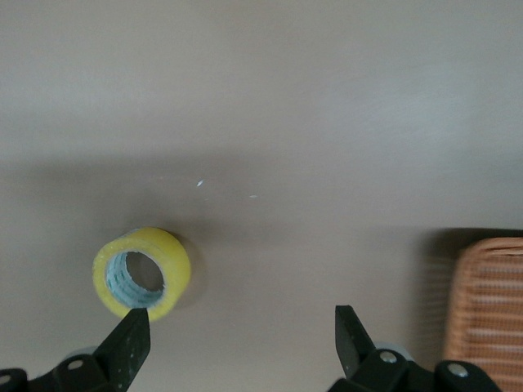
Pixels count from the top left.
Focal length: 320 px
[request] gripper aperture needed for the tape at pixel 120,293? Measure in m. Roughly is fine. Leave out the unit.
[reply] 0.10
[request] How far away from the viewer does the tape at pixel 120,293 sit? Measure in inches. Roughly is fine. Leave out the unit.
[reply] 14
